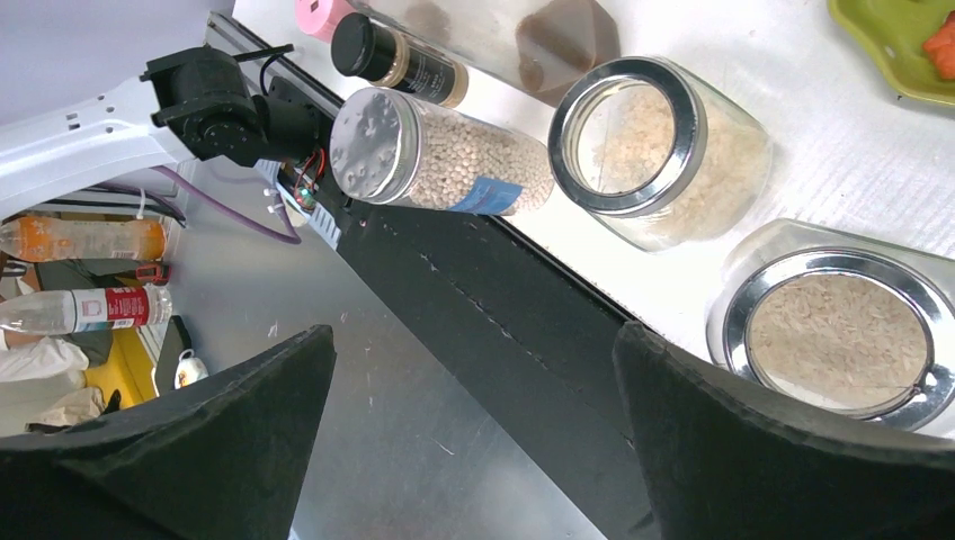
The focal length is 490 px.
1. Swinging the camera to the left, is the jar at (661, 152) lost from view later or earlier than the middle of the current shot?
earlier
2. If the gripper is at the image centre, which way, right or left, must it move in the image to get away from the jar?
left
